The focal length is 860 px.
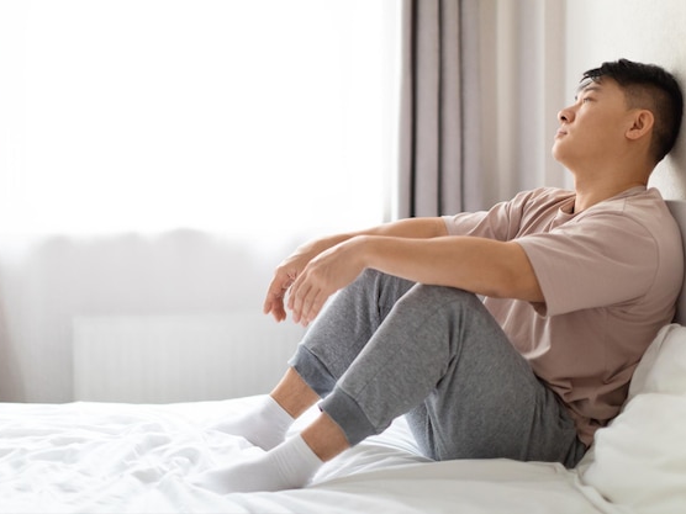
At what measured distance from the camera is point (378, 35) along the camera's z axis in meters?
2.95

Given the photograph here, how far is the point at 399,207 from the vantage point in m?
2.87

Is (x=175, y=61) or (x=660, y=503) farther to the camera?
(x=175, y=61)

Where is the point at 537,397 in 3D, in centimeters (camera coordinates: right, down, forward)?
(37, 26, 162)

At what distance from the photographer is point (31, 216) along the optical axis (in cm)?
278

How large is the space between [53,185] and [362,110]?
107cm

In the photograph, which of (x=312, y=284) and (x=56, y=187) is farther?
(x=56, y=187)

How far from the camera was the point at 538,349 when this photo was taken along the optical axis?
175 cm

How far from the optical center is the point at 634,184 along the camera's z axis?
1874 mm

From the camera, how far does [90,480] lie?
1.56m

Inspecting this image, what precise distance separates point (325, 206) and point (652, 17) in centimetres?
128

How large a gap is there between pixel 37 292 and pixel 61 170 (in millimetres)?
409

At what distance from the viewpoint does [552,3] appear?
8.75ft

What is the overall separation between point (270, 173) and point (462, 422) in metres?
1.53

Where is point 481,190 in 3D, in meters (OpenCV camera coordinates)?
(0.47, -0.23, 2.93)

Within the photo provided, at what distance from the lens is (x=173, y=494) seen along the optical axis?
57.6 inches

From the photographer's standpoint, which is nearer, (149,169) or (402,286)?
(402,286)

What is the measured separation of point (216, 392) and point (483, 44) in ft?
4.96

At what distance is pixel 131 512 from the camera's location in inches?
54.8

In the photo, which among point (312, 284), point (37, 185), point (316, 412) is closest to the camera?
point (312, 284)

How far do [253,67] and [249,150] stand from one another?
11.1 inches

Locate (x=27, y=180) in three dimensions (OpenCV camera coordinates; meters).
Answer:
(-1.02, -0.25, 2.77)

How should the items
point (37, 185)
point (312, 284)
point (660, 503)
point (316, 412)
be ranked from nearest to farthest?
point (660, 503), point (312, 284), point (316, 412), point (37, 185)
